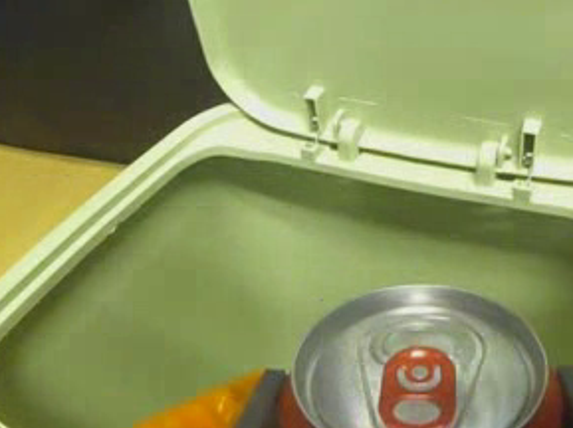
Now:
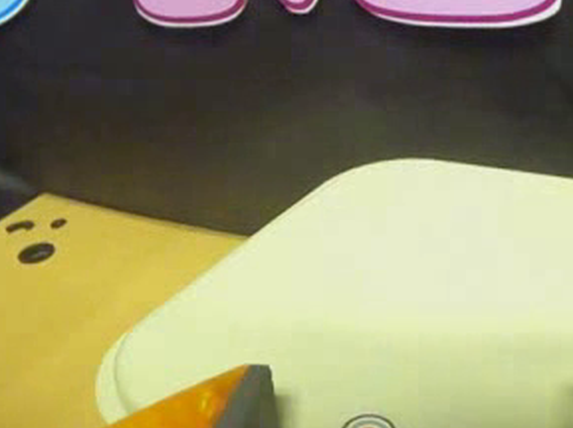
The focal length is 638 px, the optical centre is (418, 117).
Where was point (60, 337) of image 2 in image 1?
out of view
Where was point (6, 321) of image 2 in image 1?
out of view
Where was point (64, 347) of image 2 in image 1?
out of view
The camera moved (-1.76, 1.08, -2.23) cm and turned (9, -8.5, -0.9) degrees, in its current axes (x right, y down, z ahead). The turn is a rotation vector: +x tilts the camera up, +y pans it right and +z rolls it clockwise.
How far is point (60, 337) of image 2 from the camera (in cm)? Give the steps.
In image 1: out of view, so can't triangulate
Depth ≈ 54.4 cm
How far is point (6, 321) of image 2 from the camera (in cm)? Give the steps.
In image 1: out of view, so can't triangulate
Depth ≈ 55.9 cm
